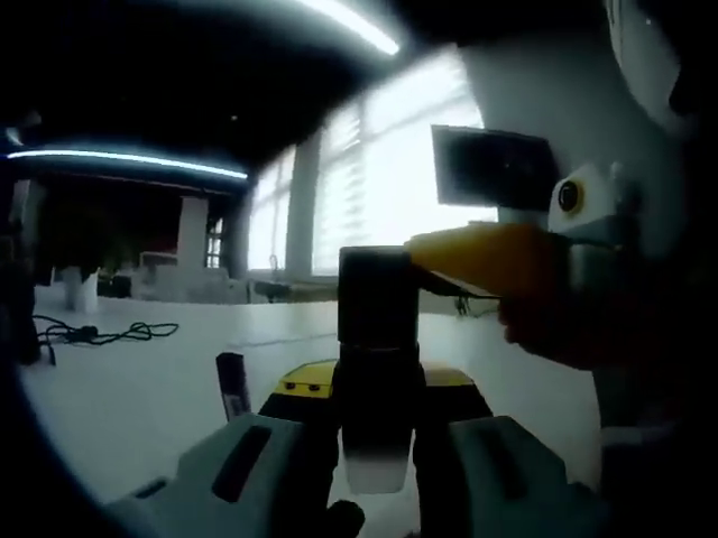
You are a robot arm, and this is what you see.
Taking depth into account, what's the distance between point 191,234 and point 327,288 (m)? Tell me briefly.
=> Measured in 3D, the distance from point 191,234 to point 327,288 is 3.6 m.
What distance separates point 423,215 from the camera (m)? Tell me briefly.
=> Point 423,215 is at a depth of 1.5 m.
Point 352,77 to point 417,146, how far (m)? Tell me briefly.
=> The estimated distance from point 417,146 to point 352,77 is 1.5 m.
